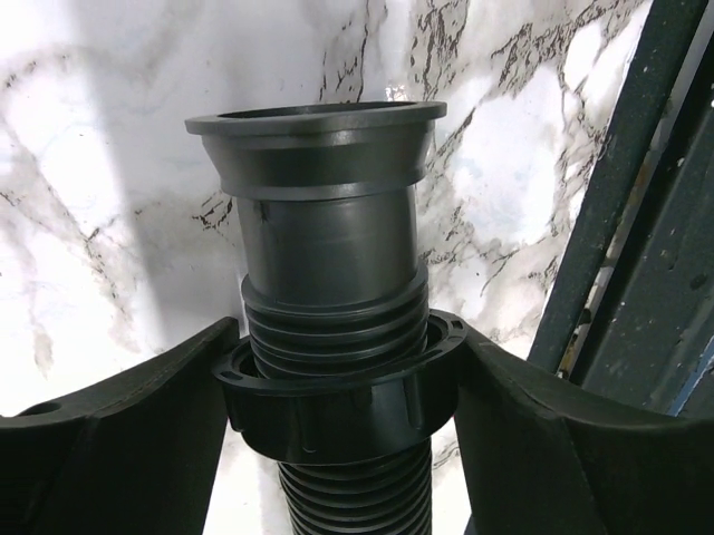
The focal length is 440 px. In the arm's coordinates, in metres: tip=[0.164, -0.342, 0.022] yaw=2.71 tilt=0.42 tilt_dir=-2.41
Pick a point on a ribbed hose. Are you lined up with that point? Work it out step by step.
Ribbed hose: pixel (377, 496)
Where the gripper would land: (341, 327)
Gap right in the picture: about 0.001 m
Gap up in the picture: about -0.015 m
Picture right, in the arm's axes = (cos(yaw), sin(yaw)) = (cos(2.71), sin(2.71)) = (-0.908, 0.418)
Picture up, in the arm's axes = (-sin(yaw), cos(yaw)) = (-0.418, -0.908)
Move = gap right * picture right + gap up * picture up = 0.001 * (-0.908, 0.418) + (-0.015) * (-0.418, -0.908) = (0.005, 0.014) m
Goal = tip + move = (0.164, -0.342) + (0.005, 0.014) = (0.169, -0.328) m
Length of the move = sqrt(0.005^2 + 0.014^2) = 0.015 m
Lined up (within 0.02 m)? 0.015 < 0.02, so yes
